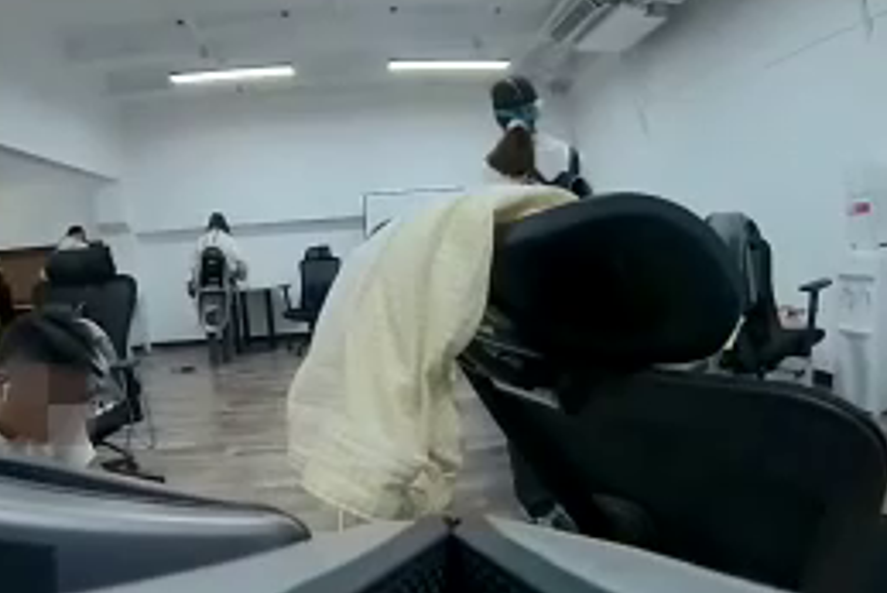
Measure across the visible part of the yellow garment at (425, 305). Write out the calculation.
Actual size ~ 18.3 cm
Endpoints: (344, 510), (471, 192)
Size in pixels = sqrt((471 - 344)**2 + (510 - 192)**2) = 342 px
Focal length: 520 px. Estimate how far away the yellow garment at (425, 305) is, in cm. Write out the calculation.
Distance = focal length * actual size / size in pixels = 520 * 18.3 / 342 = 27.8 cm
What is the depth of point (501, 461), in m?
2.263
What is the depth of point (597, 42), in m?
4.407
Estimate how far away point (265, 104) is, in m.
4.999
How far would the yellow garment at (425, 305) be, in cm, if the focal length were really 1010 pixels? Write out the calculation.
Distance = focal length * actual size / size in pixels = 1010 * 18.3 / 342 = 54.0 cm
